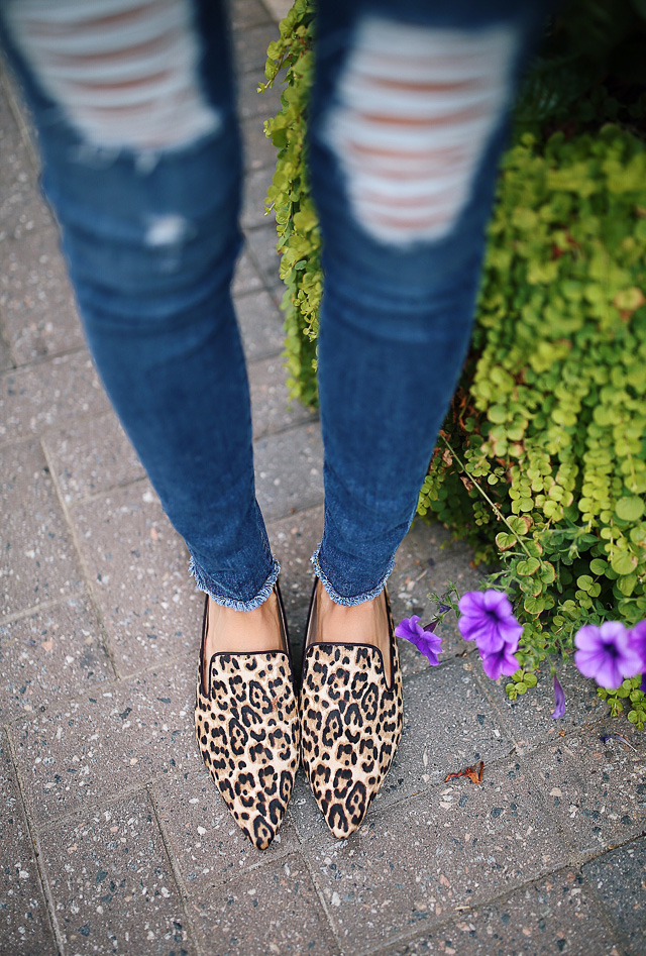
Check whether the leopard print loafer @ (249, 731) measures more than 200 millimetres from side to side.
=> no
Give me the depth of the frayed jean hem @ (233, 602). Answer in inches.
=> approx. 29.0 inches
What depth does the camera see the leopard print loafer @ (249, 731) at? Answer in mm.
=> approx. 735 millimetres
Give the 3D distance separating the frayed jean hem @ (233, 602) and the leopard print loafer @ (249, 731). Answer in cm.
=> approx. 10.3 centimetres
